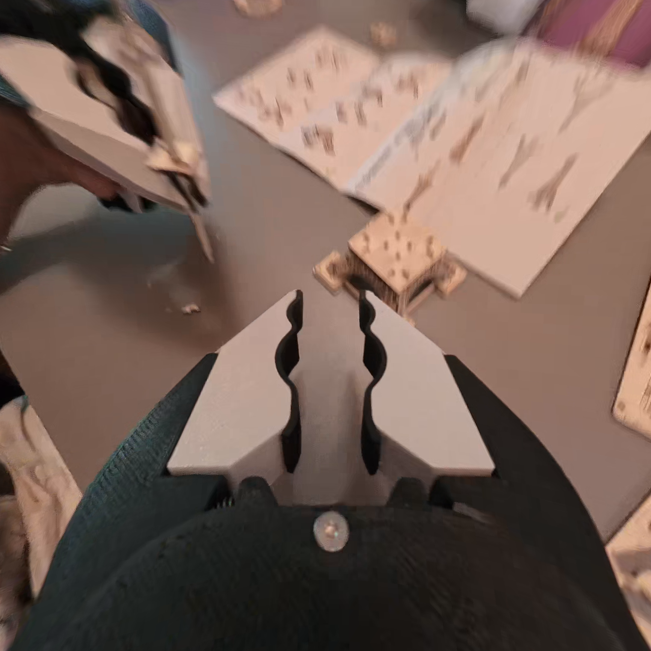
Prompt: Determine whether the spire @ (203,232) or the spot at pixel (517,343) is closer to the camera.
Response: the spire @ (203,232)

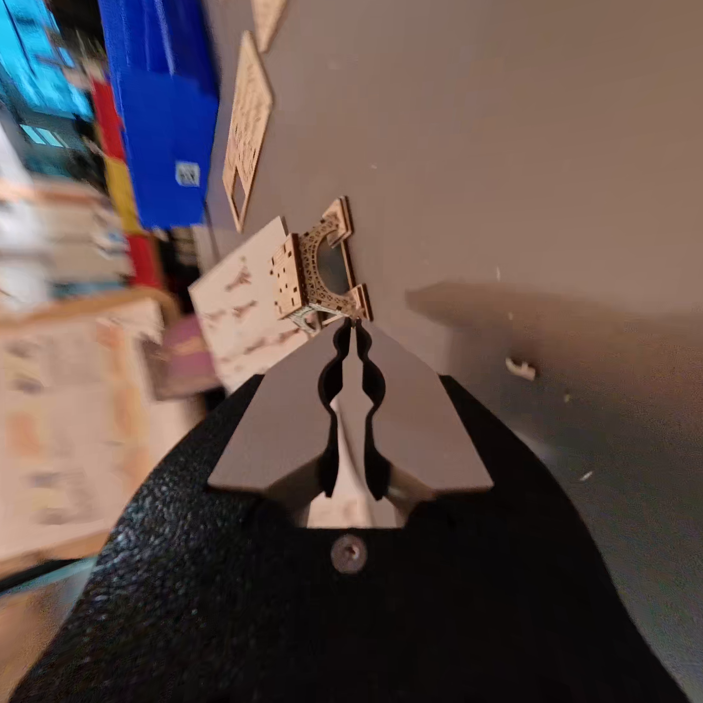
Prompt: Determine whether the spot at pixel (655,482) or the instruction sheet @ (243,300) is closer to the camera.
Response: the spot at pixel (655,482)

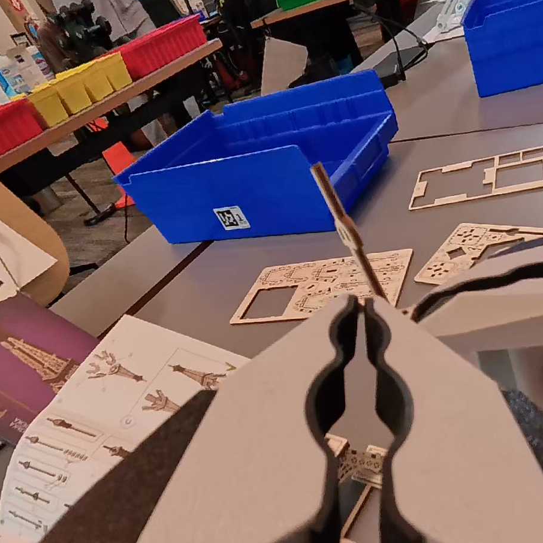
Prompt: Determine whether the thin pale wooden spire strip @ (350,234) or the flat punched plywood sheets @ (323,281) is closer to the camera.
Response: the thin pale wooden spire strip

